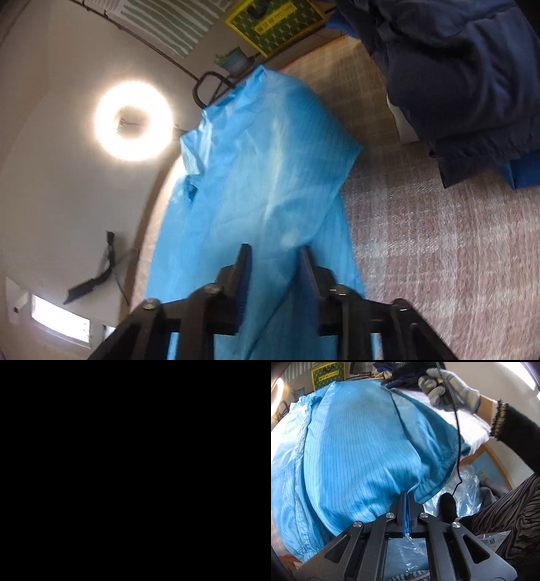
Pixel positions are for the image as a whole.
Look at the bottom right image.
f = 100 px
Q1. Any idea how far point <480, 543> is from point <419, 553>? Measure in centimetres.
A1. Somewhere around 41.2 cm.

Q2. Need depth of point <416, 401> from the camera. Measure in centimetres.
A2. It's about 22.7 cm away.

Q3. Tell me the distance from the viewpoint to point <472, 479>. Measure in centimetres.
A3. It's about 51.8 cm away.

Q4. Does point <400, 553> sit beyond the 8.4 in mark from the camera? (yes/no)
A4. Yes.

